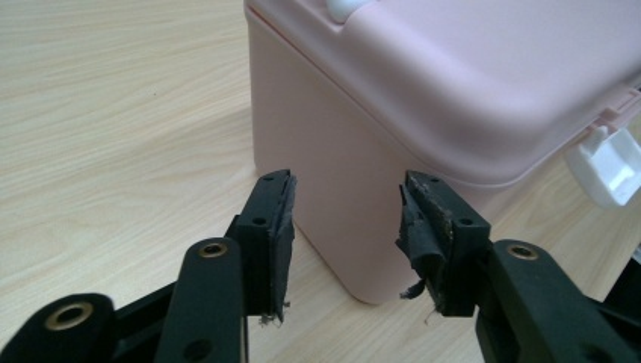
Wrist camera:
Say the depth of point (608, 114).
141 millimeters
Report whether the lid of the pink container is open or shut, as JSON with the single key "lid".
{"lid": "shut"}
Tell me how far into the scene point (458, 266) sits, measured from the camera.
75 millimeters
does the camera sit more than 300 millimeters from point (304, 136)
Return a boolean.
false
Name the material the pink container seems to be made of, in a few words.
Smooth, hard plastic.
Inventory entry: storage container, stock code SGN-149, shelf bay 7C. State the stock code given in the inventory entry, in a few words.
SGN-149
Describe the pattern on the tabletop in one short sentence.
The tabletop has a pale wood-grain pattern of fine streaks.
Need the closer of the latch at pixel (610, 162) and the box at pixel (422, 83) to the camera.
the box
